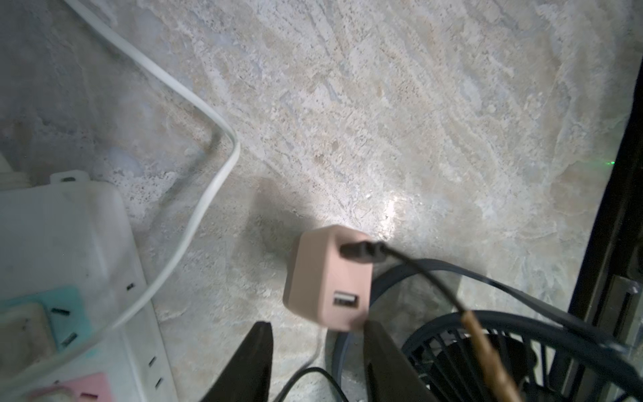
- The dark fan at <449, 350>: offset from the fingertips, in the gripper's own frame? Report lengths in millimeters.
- Go 74 millimeters right, 38 millimeters down and 16 millimeters forward.
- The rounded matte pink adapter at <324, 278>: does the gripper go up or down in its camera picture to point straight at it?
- Up from the camera's view.
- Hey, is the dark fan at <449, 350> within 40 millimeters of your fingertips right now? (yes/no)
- no
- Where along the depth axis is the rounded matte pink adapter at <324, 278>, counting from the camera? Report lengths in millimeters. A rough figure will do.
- It's about 95 millimeters away.
